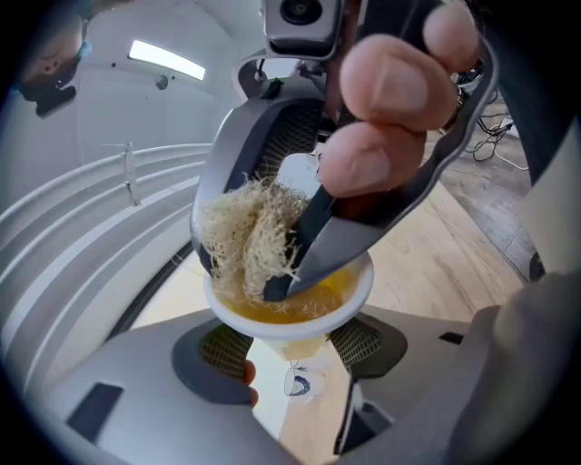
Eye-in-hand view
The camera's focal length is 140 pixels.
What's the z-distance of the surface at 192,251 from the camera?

roughly 3.8ft

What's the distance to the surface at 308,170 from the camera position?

roughly 8.5ft

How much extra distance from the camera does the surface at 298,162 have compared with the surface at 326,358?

roughly 7.5ft

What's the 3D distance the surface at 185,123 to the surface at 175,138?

roughly 1.2ft

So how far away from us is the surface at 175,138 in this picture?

roughly 5.5ft

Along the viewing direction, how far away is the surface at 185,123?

roughly 5.7ft

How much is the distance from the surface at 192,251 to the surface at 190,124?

roughly 8.3ft

